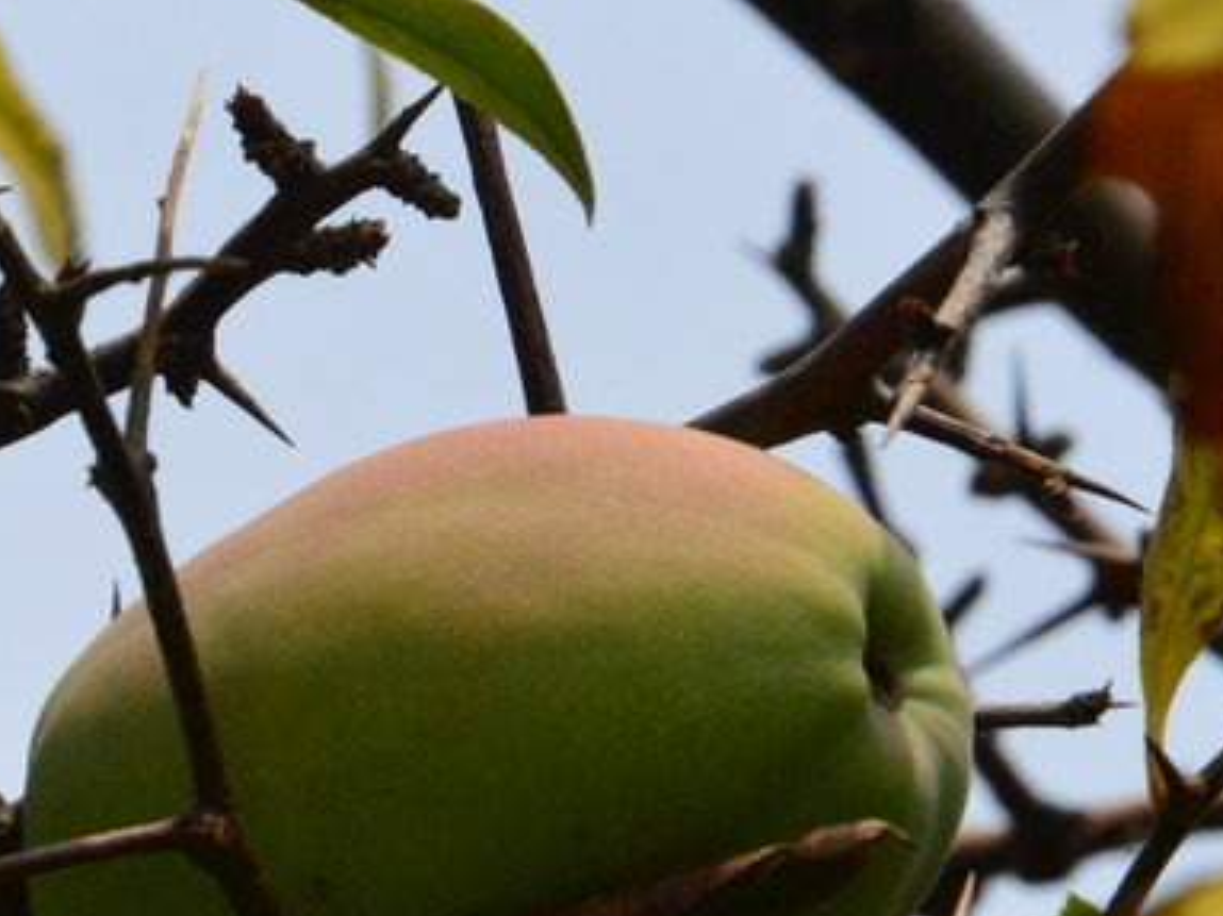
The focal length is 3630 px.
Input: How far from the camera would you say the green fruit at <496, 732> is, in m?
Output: 0.403 m.
